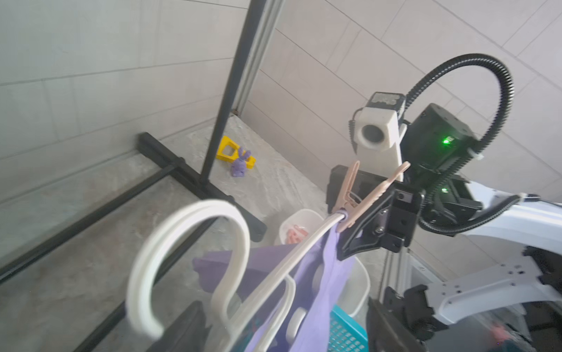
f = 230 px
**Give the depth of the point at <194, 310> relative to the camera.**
89 mm

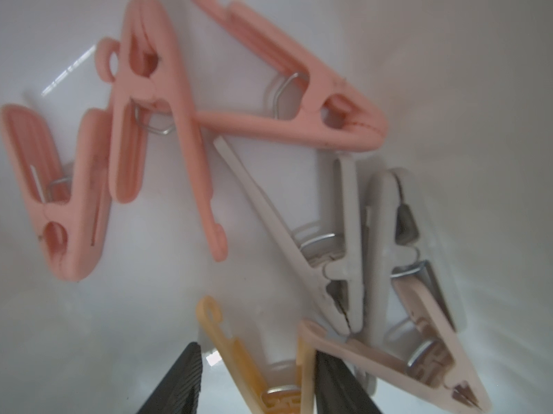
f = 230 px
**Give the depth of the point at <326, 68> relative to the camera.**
70 mm

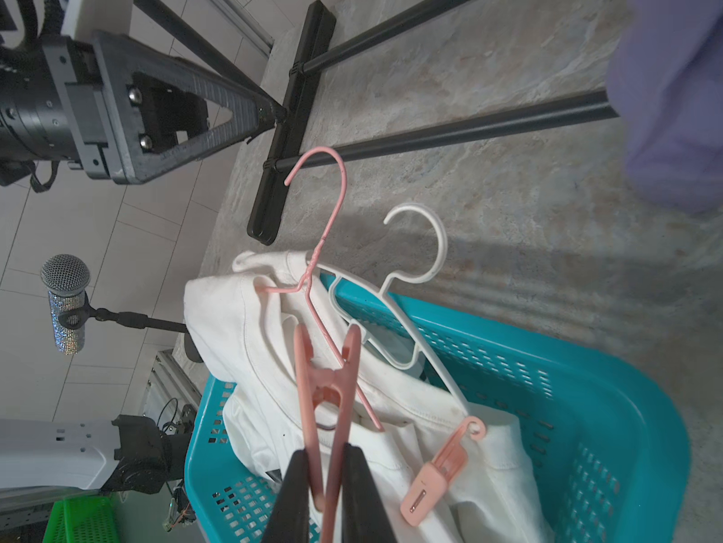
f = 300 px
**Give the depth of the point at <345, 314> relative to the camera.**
242 mm

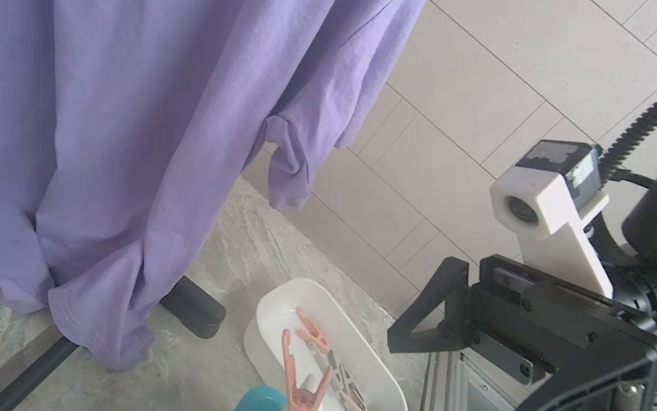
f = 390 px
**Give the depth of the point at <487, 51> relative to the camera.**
665 mm

